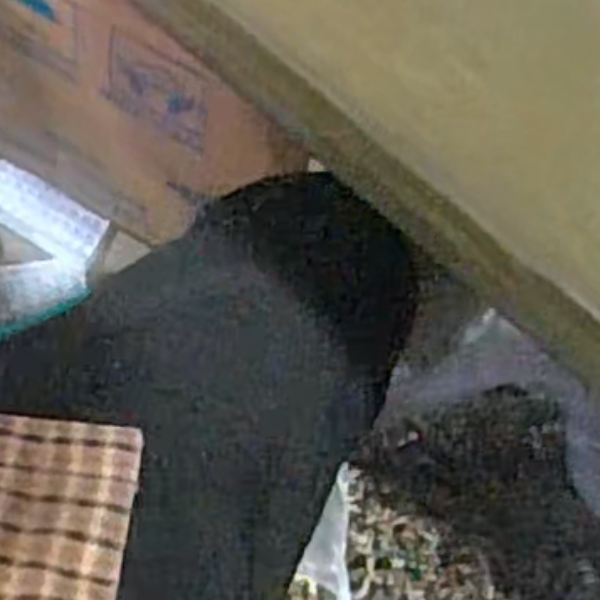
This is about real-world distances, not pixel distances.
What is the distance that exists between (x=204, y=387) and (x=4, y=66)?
59.5 cm

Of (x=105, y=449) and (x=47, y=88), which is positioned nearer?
(x=105, y=449)

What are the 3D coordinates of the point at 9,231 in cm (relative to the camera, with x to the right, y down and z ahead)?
(-27.4, -6.5, 102.0)

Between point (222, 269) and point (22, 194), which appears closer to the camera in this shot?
point (222, 269)

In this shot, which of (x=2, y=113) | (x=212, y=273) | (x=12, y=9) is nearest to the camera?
(x=212, y=273)

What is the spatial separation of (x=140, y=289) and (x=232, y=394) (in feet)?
0.18

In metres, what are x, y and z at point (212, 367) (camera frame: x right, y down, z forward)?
(-0.035, 0.027, 0.431)

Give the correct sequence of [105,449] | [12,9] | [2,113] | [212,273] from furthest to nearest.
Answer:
1. [2,113]
2. [12,9]
3. [212,273]
4. [105,449]

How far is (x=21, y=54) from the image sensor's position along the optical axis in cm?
90.7

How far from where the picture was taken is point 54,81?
0.90 m

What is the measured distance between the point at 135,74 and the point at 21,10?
0.11m

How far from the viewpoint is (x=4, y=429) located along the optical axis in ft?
1.19

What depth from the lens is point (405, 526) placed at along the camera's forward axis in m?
0.75

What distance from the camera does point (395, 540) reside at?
2.454ft

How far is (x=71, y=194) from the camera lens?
1.02 meters

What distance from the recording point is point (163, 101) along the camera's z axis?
835 mm

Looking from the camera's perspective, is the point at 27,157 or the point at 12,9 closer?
the point at 12,9

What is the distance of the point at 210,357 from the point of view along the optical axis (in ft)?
1.42

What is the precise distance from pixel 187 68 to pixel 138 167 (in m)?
0.17

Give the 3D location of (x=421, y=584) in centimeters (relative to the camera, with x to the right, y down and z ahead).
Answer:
(8.3, 19.6, 74.2)

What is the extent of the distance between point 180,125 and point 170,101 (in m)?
0.03

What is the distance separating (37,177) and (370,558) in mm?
510

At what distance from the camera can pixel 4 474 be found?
1.138 ft
